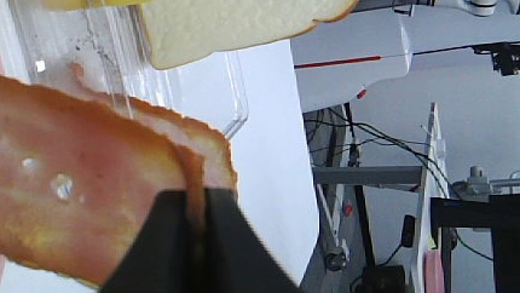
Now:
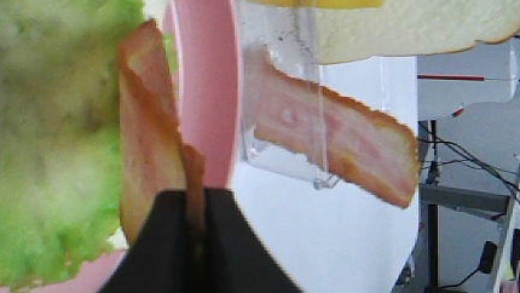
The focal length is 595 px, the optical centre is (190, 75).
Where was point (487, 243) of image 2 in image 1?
[407, 217]
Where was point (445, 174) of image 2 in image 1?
[364, 155]
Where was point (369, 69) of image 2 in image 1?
[216, 67]
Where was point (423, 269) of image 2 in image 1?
[358, 250]
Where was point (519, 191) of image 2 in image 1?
[430, 161]
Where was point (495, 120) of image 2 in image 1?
[400, 95]
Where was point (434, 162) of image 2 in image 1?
[353, 144]
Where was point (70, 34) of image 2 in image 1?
out of view
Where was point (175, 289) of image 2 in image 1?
on the gripper
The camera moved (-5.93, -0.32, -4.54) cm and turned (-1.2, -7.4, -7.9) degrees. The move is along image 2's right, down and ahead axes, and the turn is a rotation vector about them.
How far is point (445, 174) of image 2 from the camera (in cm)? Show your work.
In image 1: (364, 155)
Lens distortion: small
Corrected for the turn = (364, 155) rotated by (1.2, 7.4, 7.9) degrees = (438, 175)
Shift in x = 438 - 445 = -7 px, too small to triangulate
Depth by eye ≈ 337.1 cm
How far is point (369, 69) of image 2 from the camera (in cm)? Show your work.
In image 1: (216, 67)
Lens distortion: small
Corrected for the turn = (216, 67) rotated by (1.2, 7.4, 7.9) degrees = (295, 63)
Shift in x = 295 - 369 = -74 px
Pixels from centre = 295 - 190 = 105 px
Depth = (focal length × move right - pixels from centre × move ahead) / shift = (595 × (-5.93) - 105 × (-4.54)) / (-74) = (-3528.35 - (-476.7)) / (-74) = -3051.65 / (-74) = 41.2 cm
